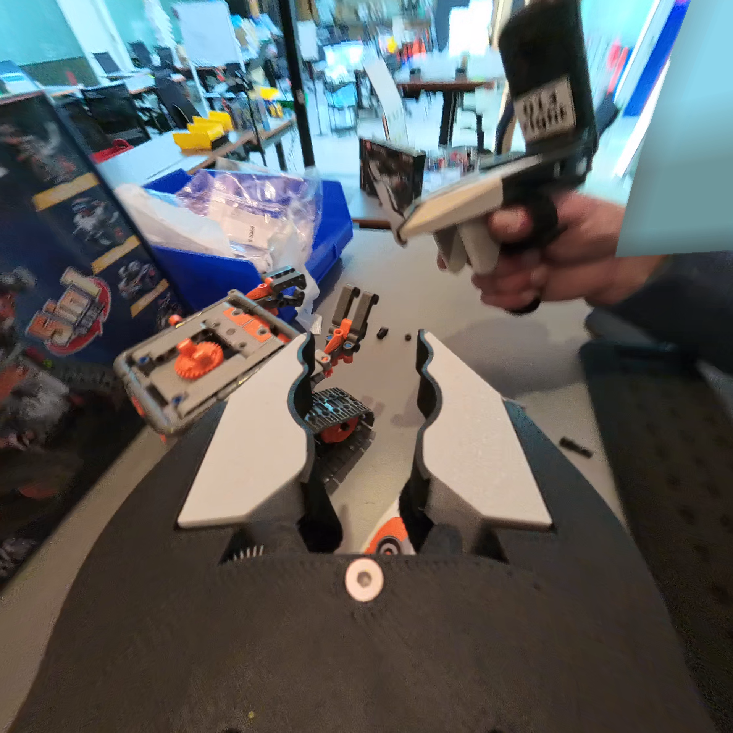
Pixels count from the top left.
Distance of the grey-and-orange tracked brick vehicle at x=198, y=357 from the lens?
184 millimetres
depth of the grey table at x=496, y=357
332 millimetres
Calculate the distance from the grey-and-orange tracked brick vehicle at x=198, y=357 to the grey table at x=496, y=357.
282 millimetres
